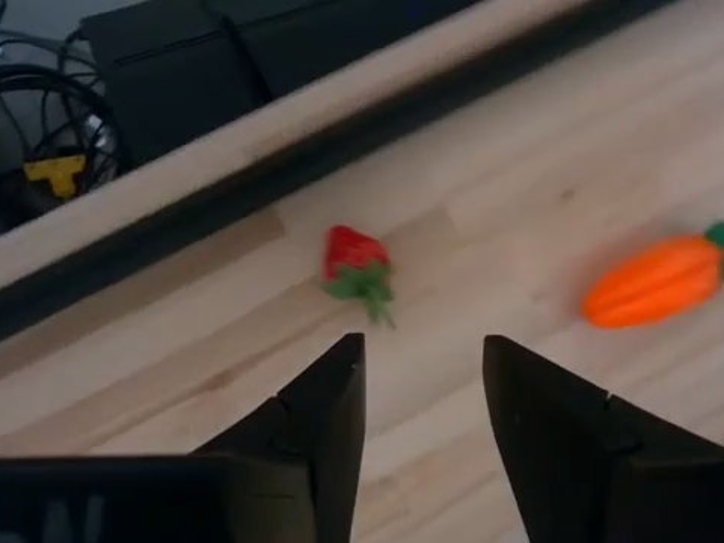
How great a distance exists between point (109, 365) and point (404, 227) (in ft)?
0.525

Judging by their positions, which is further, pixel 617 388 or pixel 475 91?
pixel 617 388

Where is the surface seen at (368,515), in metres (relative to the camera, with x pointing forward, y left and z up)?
(0.263, -0.004, -0.132)

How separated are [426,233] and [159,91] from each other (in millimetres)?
403

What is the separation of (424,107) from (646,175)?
13.4cm

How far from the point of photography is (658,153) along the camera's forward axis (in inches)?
10.29

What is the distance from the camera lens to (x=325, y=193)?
0.797ft

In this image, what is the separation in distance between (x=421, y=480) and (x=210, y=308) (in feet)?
0.478

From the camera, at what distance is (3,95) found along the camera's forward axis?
89.5 centimetres

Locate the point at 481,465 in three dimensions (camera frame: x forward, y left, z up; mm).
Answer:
(268, -67, -108)

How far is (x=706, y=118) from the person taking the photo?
0.263 meters

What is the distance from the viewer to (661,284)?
23.5cm

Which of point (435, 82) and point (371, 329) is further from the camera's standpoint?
point (371, 329)

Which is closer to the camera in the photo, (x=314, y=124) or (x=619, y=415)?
(x=619, y=415)

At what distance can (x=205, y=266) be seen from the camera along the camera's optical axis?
0.240 m

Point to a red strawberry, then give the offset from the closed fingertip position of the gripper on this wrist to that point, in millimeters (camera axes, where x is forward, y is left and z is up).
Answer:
(353,264), offset (111, 18, 23)

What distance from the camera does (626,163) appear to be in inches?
10.23

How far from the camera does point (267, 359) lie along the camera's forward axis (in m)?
0.248
